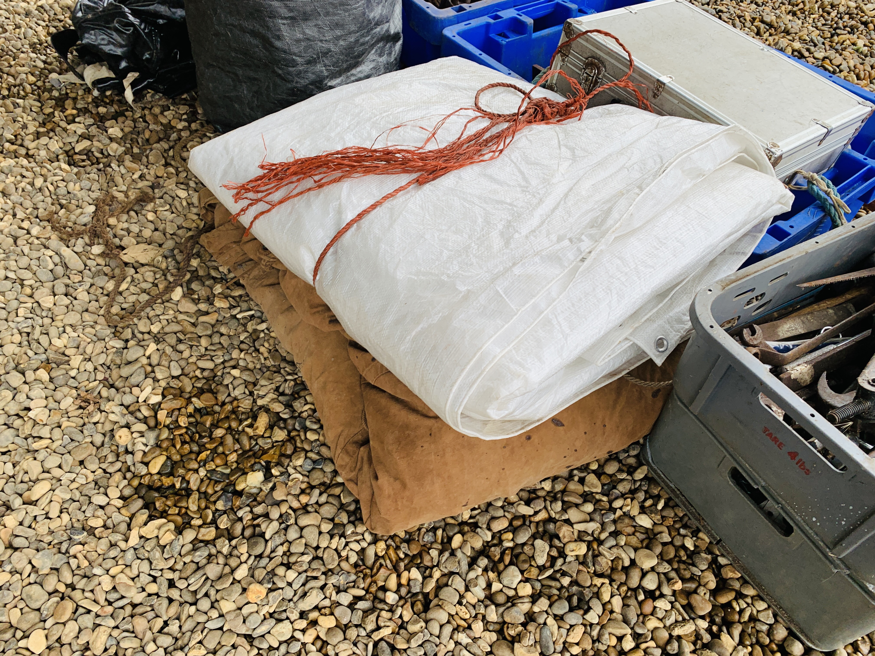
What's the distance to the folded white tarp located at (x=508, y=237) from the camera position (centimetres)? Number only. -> 94.2
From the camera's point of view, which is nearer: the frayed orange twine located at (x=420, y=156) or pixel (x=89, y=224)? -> frayed orange twine located at (x=420, y=156)
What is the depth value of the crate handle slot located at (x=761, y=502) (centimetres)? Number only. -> 102.8
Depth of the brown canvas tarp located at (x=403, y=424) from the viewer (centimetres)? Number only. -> 105.1
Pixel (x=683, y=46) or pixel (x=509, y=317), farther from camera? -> pixel (x=683, y=46)
